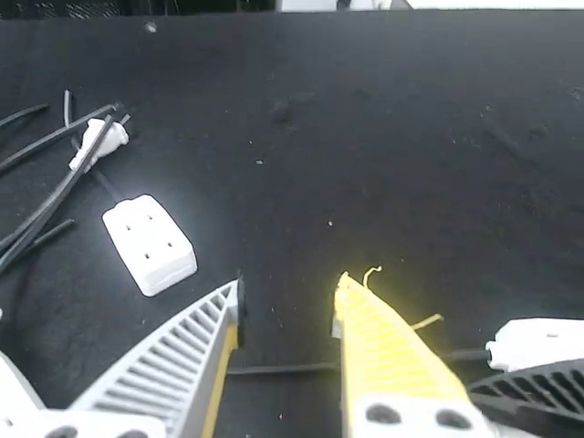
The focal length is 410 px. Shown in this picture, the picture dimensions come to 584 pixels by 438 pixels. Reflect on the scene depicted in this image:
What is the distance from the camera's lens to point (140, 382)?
0.083m

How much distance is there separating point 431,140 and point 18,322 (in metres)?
0.278

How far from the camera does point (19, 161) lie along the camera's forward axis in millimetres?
261

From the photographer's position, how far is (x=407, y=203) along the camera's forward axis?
263 mm

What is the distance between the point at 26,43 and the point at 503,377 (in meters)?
0.404

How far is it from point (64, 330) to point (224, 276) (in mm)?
79

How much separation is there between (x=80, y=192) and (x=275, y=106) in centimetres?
15.0

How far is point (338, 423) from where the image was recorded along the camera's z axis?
0.178 m

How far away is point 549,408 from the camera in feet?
0.342

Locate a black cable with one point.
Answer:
(275, 370)

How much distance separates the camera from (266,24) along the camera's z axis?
1.292ft

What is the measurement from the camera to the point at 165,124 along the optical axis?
29.3cm

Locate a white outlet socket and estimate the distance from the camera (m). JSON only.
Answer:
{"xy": [149, 245], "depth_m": 0.202}

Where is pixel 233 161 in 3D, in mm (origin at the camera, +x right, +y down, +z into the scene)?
(-32, -35, 274)

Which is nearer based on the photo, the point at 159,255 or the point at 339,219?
the point at 159,255

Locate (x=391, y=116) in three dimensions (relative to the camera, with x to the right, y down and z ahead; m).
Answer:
(0.084, -0.075, 0.318)

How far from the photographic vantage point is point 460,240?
0.247 meters

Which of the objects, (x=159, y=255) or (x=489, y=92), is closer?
(x=159, y=255)

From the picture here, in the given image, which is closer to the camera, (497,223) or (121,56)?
(497,223)
